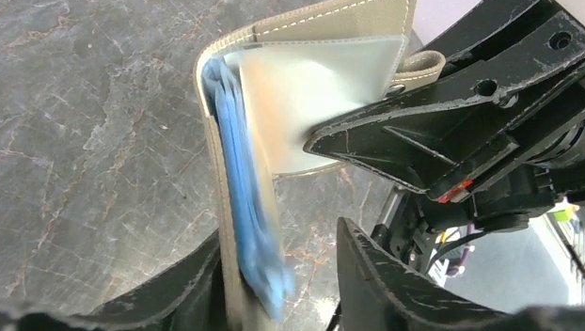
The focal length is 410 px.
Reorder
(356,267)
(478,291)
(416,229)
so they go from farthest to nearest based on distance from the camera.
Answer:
(478,291) → (416,229) → (356,267)

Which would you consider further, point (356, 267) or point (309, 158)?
point (309, 158)

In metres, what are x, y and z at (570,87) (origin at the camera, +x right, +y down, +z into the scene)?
(0.124, -0.035, 0.180)

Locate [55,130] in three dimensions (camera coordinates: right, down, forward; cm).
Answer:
(-15.1, -2.2, 25.8)

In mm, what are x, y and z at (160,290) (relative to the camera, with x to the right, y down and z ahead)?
(-27, 26, 83)

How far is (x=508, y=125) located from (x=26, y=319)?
0.199 m

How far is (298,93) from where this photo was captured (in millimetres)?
155

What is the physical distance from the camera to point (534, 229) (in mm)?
755

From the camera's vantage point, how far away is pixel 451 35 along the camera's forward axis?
18.9cm

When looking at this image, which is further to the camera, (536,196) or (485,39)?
(536,196)

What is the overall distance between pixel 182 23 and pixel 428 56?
0.794 ft

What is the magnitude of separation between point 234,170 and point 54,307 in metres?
0.190

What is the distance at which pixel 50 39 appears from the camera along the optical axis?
0.891 feet

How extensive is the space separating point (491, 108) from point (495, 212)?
254mm

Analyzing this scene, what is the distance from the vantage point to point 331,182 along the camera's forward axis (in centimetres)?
42.0

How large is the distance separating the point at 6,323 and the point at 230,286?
0.226 feet

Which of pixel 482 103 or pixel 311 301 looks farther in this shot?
pixel 311 301

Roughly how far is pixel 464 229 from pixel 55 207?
49.2 centimetres

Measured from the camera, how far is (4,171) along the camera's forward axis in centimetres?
23.4

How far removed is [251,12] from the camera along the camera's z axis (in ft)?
1.343

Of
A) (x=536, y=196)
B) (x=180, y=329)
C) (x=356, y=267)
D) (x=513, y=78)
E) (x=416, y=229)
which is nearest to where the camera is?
(x=180, y=329)

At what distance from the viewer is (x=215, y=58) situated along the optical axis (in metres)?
0.125

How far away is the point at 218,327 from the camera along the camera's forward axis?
9.2 centimetres
